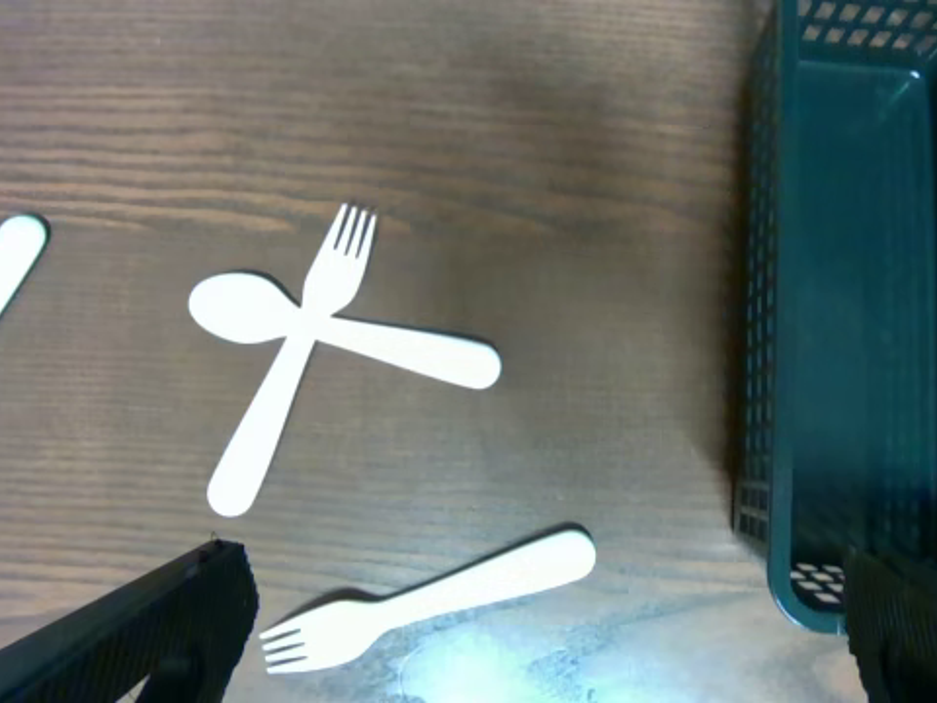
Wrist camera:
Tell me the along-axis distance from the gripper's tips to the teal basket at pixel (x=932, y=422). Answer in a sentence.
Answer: The approach depth from the fingertips to the teal basket is about 200 mm.
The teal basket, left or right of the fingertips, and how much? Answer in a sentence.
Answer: The lateral offset of the teal basket from the gripper fingertips is 198 mm right.
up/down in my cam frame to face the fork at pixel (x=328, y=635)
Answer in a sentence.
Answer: To point straight at the fork at pixel (x=328, y=635), the robot's hand shifts in its camera picture down.
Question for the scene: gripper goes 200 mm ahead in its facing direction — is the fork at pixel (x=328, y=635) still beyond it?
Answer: no
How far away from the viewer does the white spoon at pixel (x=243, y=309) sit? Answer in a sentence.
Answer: From where the picture was taken, the white spoon at pixel (x=243, y=309) is about 318 mm away.
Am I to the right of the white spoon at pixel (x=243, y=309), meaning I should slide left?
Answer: yes
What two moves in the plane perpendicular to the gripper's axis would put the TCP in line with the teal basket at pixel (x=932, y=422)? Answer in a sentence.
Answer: The sideways and vertical offset from the gripper's axis to the teal basket at pixel (x=932, y=422) is 198 mm right and 99 mm down.
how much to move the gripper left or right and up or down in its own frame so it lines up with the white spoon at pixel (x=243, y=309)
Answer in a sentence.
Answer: The in-plane displacement from the gripper axis to the white spoon at pixel (x=243, y=309) amounts to 149 mm left and 48 mm down.
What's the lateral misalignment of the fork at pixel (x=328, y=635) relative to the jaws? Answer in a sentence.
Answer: The off-center distance of the fork at pixel (x=328, y=635) from the gripper centerline is 97 mm left.
